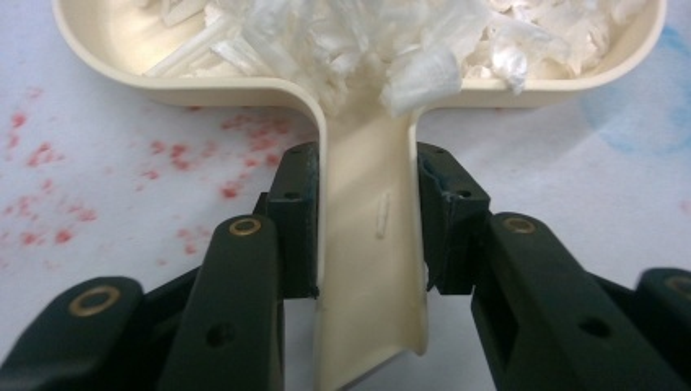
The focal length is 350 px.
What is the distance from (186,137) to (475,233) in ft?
0.302

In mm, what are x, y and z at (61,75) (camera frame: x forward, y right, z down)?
(114, -92, -39)

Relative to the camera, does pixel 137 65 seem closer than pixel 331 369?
No

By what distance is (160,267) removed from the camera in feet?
0.353

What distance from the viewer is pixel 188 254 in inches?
4.27

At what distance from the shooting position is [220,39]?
0.089 metres

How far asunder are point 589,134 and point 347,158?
0.283ft

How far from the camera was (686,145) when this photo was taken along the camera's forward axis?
0.391ft

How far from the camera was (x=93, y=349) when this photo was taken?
0.039 m

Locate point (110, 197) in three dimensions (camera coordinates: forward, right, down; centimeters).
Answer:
(11.0, -7.3, 0.1)

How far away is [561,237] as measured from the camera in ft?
0.373

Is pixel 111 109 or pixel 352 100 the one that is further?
pixel 111 109

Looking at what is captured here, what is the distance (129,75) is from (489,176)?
107mm

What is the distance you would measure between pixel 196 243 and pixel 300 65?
6.3 cm

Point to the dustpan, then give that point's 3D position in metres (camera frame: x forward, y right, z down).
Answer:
(370,269), at (0.089, 0.007, 0.019)

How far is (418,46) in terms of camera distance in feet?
0.270

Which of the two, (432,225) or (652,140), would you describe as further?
(652,140)

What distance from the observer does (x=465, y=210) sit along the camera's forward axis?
0.216 ft
